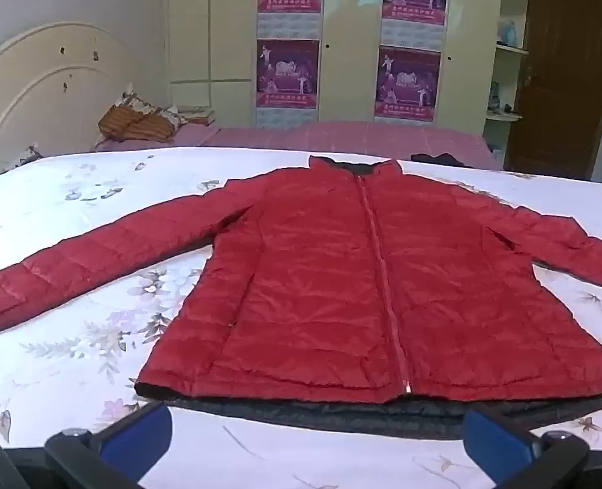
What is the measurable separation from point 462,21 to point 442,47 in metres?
0.225

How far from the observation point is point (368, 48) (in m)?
2.647

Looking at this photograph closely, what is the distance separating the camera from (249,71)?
9.180 ft

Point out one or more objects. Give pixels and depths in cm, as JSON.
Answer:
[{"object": "cream headboard", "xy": [30, 98], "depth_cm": 146.7}, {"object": "brown door", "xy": [570, 62], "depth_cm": 275.5}, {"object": "red jacket", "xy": [367, 284], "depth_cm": 57.7}, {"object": "floral sheet", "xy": [60, 350], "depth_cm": 47.9}, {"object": "wardrobe", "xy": [348, 2], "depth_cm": 252.2}]

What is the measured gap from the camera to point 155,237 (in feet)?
2.163

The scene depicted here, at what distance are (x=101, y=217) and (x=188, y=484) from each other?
509mm

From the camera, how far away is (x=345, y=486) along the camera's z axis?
32.6cm

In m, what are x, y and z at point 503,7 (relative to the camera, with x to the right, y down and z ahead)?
(1.372, -1.727, 2.644)

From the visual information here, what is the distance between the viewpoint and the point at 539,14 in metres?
2.632

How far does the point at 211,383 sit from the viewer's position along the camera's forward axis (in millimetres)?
431

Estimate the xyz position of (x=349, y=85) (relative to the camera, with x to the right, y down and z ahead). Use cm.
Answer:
(29.9, -103.0, 277.5)

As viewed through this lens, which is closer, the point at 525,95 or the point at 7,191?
the point at 7,191

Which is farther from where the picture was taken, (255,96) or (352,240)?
(255,96)

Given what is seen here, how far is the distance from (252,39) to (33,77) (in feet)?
5.136

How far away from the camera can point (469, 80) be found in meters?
2.636

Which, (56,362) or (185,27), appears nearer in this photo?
(56,362)

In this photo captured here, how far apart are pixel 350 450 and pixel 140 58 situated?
8.570 ft

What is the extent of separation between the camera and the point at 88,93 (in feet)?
6.152
